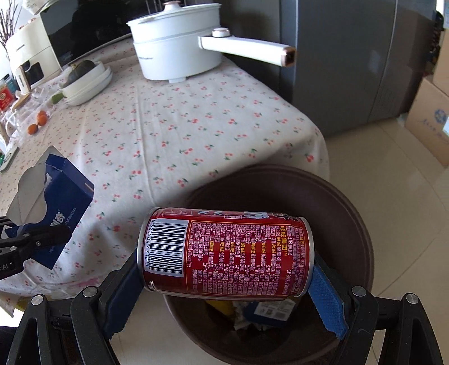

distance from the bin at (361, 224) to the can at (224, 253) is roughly 9 in
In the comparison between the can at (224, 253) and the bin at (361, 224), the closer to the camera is the can.
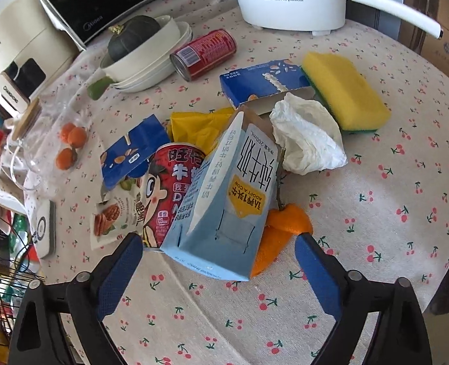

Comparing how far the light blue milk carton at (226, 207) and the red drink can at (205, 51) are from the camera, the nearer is the light blue milk carton.
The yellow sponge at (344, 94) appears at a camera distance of 5 in.
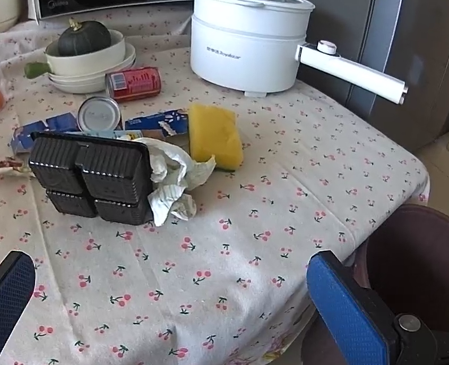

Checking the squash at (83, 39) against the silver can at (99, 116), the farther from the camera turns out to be the squash.
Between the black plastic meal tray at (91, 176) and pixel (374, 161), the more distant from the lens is pixel (374, 161).
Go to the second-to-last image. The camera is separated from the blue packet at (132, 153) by 8 in.
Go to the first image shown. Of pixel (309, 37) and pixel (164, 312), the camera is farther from pixel (164, 312).
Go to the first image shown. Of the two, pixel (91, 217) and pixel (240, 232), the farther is pixel (91, 217).
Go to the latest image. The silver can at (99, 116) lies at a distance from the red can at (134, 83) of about 6 in.
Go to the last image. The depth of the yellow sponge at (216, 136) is 15 in.
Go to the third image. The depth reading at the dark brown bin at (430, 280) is 19 in.
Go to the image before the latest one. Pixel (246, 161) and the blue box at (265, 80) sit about 4 in from each other.
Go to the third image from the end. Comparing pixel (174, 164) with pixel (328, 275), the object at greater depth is pixel (174, 164).
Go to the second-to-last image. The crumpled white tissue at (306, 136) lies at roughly 5 in from the camera.
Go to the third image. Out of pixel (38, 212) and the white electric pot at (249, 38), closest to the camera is pixel (38, 212).
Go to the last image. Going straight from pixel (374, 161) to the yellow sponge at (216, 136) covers 10 in.
